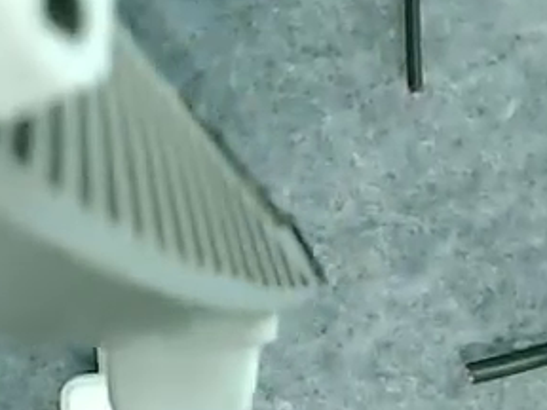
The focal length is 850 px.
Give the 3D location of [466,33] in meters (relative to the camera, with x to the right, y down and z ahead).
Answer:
(0.045, -0.039, 0.207)

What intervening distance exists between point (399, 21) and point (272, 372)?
0.086 m

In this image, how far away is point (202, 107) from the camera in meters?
0.198

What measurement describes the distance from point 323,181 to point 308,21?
36 millimetres

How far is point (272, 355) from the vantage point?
196 millimetres

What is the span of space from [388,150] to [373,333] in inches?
1.68

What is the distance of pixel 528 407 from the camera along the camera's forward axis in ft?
0.665

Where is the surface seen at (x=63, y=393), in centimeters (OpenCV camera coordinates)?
(-4.7, 4.2, 18.6)

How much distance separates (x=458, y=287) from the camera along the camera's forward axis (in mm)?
202

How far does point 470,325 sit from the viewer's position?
202 millimetres

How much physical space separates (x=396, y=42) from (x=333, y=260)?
0.171ft

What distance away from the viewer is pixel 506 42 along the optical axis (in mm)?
208

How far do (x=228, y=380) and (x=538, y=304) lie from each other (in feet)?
0.389

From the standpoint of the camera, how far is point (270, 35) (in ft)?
0.658

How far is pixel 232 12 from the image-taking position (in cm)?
20.0

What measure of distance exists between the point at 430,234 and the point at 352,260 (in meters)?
0.019

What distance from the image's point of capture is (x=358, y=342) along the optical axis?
19.8 cm

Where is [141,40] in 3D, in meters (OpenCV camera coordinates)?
(-0.030, -0.037, 0.197)
